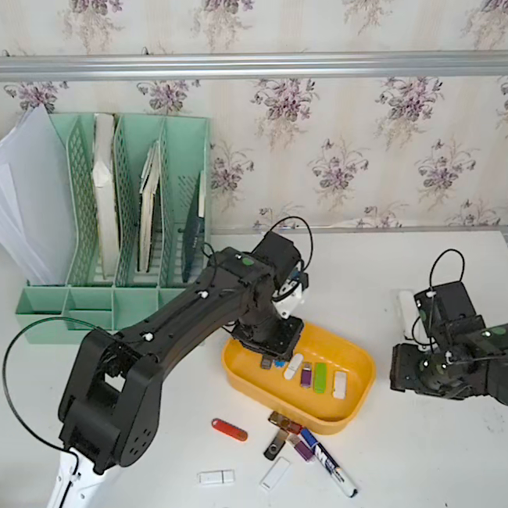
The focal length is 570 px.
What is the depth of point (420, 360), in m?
0.796
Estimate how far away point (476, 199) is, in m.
1.233
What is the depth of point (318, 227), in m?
1.278
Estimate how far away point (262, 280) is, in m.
0.728
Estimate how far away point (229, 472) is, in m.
0.891
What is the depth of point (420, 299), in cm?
74.0
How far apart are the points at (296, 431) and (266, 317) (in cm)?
23.3
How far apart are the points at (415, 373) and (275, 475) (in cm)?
27.2
